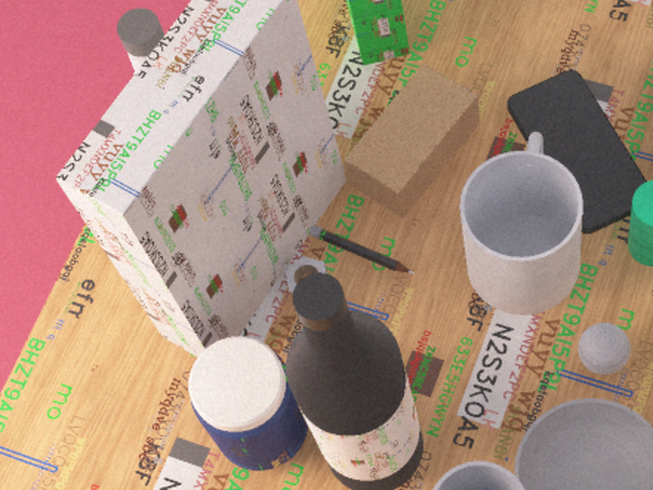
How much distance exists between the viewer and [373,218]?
1191 mm

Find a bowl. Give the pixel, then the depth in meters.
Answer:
(593,472), 1.073 meters

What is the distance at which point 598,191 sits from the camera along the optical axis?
1163mm

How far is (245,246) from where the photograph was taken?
108.8 cm

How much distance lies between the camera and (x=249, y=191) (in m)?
1.049

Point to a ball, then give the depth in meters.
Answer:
[604, 348], 1.075 meters

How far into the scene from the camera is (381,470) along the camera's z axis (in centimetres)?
103.9

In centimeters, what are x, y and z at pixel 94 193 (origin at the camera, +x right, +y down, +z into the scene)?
(-14.5, -3.2, 91.0)

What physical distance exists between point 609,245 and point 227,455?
0.346 m

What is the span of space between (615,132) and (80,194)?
1.568 feet

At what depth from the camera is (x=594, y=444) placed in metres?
1.081

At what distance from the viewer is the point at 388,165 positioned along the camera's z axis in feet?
3.790

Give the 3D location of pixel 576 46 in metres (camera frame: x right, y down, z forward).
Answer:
(0.215, -0.170, 1.232)

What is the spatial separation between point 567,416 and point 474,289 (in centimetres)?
13.4

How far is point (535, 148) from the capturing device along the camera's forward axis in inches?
43.04
